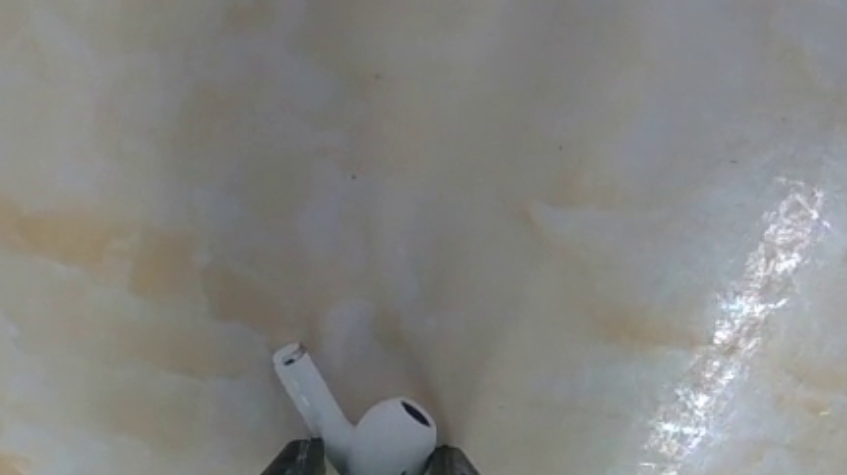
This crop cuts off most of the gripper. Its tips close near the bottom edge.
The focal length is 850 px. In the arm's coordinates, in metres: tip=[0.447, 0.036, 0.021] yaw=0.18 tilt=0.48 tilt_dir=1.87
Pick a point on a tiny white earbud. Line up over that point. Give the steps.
Tiny white earbud: at (378, 452)
Going straight down, the gripper lands at: (371, 469)
Offset right in the picture ~ 0.001 m
Offset up in the picture ~ 0.004 m
Picture right, in the arm's axes = (cos(yaw), sin(yaw)) = (cos(0.18), sin(0.18)) = (0.984, 0.179)
Picture up, in the arm's axes = (-sin(yaw), cos(yaw)) = (-0.179, 0.984)
Move = offset right * picture right + offset up * picture up = 0.001 * (0.984, 0.179) + 0.004 * (-0.179, 0.984) = (0.000, 0.004) m
Goal = tip + move = (0.447, 0.036) + (0.000, 0.004) = (0.447, 0.040) m
Distance to move = sqrt(0.000**2 + 0.004**2) = 0.004 m
Already lined up (within 0.02 m)? 0.004 < 0.02, so yes
